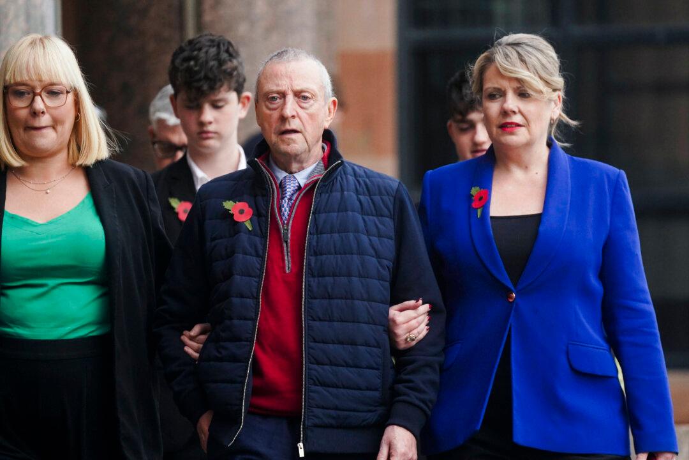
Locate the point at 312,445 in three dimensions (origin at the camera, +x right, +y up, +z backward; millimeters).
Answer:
(-101, -676, -7598)

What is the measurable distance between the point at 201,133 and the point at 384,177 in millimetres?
1991

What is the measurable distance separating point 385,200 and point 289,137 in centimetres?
39

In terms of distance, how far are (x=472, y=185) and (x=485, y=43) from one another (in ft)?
26.9

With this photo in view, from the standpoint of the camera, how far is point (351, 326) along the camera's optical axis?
778 cm

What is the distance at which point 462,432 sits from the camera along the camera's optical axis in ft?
26.1

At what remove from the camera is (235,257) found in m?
7.96

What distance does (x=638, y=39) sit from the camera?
658 inches

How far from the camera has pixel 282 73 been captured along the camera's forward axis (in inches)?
322

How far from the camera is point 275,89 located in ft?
26.8

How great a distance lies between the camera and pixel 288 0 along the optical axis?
1393 centimetres

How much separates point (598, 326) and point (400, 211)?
2.52 feet

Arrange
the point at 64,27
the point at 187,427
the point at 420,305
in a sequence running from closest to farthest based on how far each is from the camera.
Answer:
the point at 420,305 < the point at 187,427 < the point at 64,27

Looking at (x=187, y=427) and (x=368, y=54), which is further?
(x=368, y=54)

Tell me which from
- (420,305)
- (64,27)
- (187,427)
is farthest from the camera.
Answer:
(64,27)

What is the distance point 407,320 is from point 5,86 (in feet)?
5.35

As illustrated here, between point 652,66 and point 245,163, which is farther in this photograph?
point 652,66

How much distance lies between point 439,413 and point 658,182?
8.85 metres

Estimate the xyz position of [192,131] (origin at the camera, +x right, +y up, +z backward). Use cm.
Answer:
(-64, 41, -1020)

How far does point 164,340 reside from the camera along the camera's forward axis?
829 cm

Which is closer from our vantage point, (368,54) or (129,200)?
(129,200)

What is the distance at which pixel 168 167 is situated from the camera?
34.1 ft

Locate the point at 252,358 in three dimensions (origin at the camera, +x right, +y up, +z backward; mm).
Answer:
(-294, -411, -7766)
